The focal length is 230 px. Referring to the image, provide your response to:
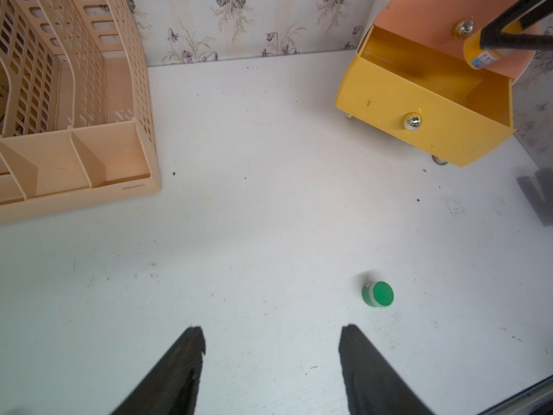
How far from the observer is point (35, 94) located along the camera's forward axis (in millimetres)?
367

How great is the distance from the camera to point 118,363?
299 mm

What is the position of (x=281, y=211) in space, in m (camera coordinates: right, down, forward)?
(0.009, 0.007, 0.406)

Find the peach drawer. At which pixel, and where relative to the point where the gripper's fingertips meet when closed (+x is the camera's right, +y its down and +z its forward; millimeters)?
[420,21], offset (198, -287, 222)

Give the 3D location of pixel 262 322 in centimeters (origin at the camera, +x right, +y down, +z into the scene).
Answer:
(-2.0, 15.6, 33.8)

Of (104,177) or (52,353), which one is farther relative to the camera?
(104,177)

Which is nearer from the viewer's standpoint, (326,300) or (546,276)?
(326,300)

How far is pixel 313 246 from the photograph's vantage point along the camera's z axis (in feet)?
1.28

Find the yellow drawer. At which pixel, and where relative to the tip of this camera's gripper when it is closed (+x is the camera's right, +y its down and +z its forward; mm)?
(413, 104), offset (188, -181, 222)

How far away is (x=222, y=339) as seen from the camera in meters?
0.32

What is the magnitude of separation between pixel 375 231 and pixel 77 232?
481 millimetres

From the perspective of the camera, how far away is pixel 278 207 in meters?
0.41

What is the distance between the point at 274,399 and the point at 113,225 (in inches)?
12.98

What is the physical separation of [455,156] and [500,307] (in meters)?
0.26

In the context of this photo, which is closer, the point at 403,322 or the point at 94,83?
the point at 403,322

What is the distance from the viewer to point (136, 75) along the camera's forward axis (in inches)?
14.96

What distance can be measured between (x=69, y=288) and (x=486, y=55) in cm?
56.2

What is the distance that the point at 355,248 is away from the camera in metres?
0.40

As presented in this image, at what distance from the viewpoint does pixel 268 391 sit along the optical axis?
309 millimetres
